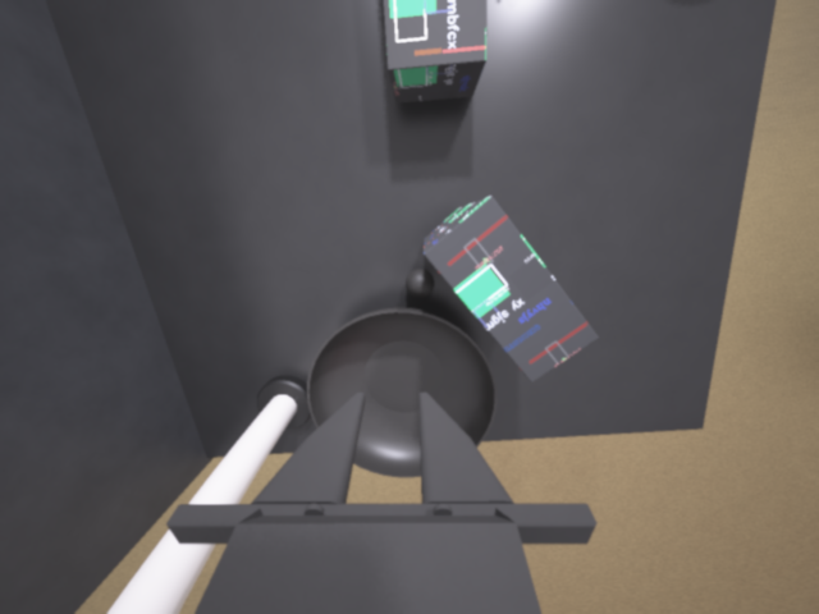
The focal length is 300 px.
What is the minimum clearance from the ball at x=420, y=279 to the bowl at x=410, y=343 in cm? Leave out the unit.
2.0
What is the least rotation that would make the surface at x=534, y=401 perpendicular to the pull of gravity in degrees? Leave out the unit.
0
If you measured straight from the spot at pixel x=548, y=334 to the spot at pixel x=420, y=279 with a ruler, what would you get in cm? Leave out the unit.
20.0
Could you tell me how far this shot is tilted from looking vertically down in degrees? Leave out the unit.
16
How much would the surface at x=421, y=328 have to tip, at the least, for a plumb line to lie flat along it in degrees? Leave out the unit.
61
